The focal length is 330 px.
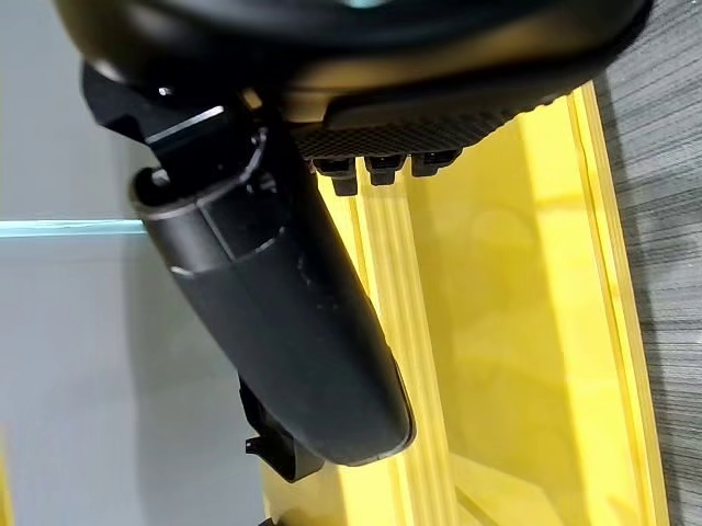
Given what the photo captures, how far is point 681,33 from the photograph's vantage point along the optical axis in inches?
18.65

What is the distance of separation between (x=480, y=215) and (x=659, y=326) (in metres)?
0.342

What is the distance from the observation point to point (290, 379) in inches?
2.82

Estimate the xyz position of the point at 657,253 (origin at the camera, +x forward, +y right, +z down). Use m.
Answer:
(0.542, 0.502, -0.032)

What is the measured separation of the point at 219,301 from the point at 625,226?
0.719 m

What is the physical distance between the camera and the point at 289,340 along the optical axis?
65 mm

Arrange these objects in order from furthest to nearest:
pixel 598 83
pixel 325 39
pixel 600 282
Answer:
pixel 598 83
pixel 600 282
pixel 325 39

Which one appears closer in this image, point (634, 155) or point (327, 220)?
point (327, 220)

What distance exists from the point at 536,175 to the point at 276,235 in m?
0.578

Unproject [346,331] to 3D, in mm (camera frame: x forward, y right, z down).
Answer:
(68, -1, 12)

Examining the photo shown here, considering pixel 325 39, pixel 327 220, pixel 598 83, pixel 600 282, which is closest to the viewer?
pixel 325 39

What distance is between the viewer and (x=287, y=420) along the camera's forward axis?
81 millimetres

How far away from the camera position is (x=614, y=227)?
1.501 feet

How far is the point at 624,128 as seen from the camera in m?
0.551

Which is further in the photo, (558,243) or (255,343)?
(558,243)

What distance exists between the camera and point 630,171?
55.6 cm

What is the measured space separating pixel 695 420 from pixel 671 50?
1.881ft

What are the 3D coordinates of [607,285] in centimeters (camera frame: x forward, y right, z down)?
(45.9, 35.4, 1.7)

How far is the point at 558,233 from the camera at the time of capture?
505 millimetres

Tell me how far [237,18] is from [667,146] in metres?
0.714

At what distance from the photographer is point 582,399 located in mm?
499

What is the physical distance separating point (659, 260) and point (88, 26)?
0.735 metres
